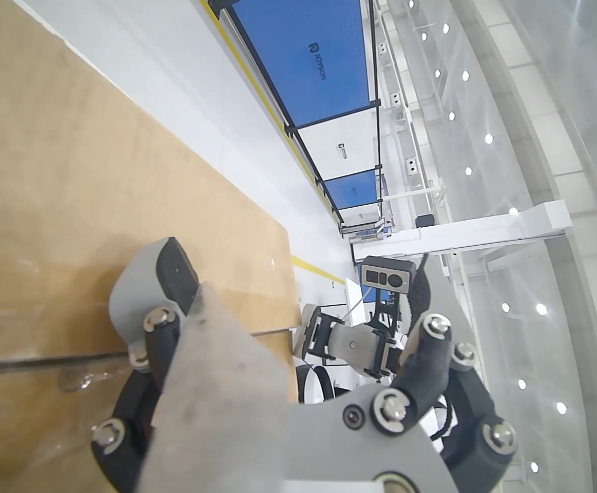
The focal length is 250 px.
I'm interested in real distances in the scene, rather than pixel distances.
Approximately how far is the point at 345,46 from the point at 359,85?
466 mm

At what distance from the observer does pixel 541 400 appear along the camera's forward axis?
4.755 m

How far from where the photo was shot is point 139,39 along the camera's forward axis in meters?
1.069

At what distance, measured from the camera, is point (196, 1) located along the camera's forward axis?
1.508m

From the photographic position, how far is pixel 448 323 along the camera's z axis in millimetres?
78

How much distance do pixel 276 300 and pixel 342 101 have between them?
2.965 metres

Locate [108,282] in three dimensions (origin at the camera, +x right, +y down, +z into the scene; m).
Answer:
(-0.077, 0.015, 0.097)

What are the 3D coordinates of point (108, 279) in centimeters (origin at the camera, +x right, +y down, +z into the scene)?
(-7.7, 1.3, 9.7)

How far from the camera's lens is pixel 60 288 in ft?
0.269

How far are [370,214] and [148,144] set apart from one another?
5.462 m

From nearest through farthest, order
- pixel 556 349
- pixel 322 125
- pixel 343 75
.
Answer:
pixel 343 75 < pixel 322 125 < pixel 556 349

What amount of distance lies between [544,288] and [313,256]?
523.3cm

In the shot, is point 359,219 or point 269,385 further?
point 359,219

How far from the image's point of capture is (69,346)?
8.1 cm

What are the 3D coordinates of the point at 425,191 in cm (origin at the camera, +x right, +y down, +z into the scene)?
(326.9, -141.1, 617.7)

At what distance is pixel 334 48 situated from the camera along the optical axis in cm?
208.2

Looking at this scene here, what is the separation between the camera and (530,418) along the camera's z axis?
486.5 centimetres

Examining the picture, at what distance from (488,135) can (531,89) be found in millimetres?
1061

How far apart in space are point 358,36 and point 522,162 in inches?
175.92

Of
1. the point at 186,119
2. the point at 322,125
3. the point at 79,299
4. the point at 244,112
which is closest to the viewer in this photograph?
the point at 79,299

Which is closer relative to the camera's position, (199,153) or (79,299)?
(79,299)

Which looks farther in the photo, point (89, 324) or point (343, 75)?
point (343, 75)

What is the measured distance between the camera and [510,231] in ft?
14.997
